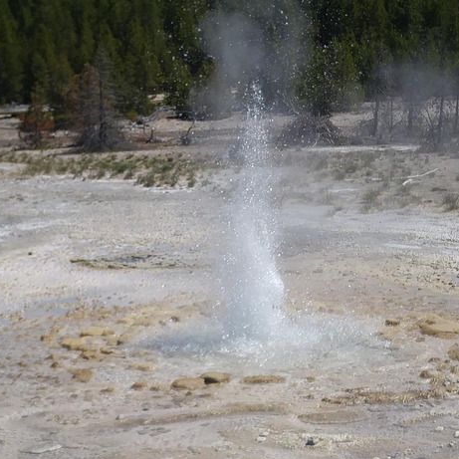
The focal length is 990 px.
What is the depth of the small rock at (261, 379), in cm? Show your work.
Edges: (242, 379), (285, 379)
Real size ≈ 29.1 cm
Apparent size = 285 - 242 = 43 px
Depth = focal length · real size / apparent size = 990 · 29.1 / 43 = 670.0 cm
